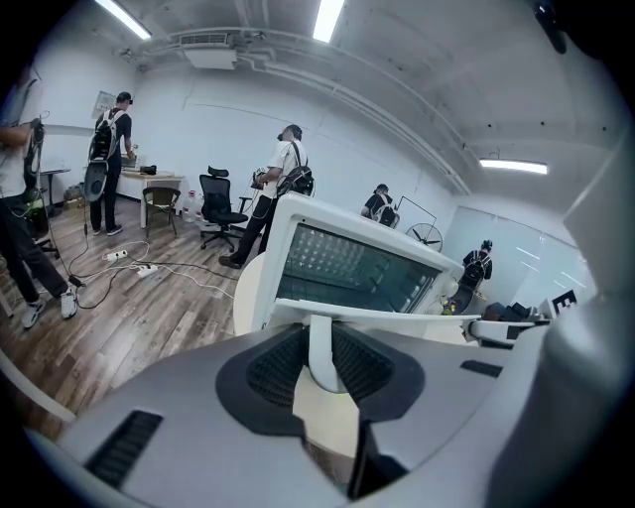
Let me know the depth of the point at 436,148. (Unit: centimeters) About 225.5cm.
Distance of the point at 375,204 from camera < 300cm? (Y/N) Y.
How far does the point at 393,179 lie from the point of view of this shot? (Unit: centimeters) About 265.7cm.
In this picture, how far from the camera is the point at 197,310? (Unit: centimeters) About 93.7cm.
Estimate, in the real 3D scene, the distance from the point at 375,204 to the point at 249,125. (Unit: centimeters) About 244.7cm.
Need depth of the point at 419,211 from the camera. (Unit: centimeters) About 279.2cm.
